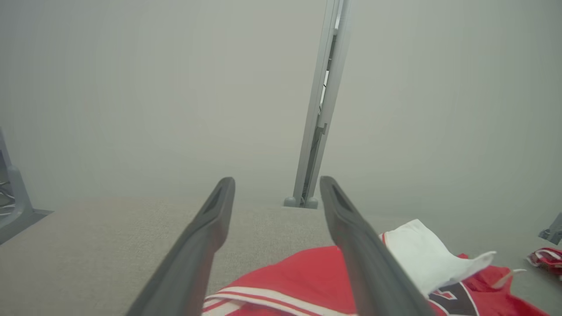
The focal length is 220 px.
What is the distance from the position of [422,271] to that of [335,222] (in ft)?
0.78

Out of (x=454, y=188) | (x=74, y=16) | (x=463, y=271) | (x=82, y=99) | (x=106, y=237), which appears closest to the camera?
(x=463, y=271)

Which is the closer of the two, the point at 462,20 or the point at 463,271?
the point at 463,271

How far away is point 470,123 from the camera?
65.1 cm

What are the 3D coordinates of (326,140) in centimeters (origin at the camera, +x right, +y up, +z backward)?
(14.8, 3.6, -68.7)

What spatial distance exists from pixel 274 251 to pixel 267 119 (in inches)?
16.47

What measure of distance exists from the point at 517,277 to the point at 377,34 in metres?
0.59

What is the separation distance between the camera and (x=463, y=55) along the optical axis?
590 millimetres

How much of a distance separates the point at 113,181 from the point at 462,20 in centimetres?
115.3

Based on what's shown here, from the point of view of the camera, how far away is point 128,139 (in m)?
0.66

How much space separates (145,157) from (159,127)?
0.374 feet

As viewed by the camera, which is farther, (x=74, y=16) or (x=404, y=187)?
(x=404, y=187)

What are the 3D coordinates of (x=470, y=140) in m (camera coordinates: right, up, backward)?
(0.601, 0.037, -0.669)

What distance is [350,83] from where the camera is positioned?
627 mm

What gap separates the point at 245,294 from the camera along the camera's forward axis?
0.21 metres

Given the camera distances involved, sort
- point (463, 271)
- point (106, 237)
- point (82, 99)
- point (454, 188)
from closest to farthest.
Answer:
point (463, 271), point (106, 237), point (82, 99), point (454, 188)

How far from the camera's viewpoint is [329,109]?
2.143 ft

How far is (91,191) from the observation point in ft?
2.37

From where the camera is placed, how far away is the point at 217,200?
88mm

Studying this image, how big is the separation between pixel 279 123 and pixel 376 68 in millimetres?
319

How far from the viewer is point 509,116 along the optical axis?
64.0 centimetres

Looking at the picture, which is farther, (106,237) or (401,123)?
(401,123)

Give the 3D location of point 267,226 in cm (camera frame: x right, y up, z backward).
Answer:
(-2.2, -12.7, -36.9)
